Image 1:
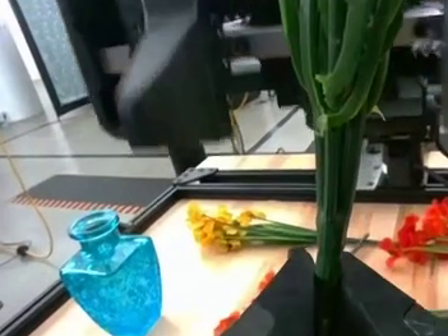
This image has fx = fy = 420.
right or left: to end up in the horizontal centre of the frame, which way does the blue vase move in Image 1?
right

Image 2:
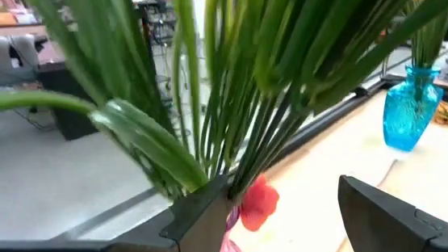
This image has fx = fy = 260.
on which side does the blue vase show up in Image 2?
right

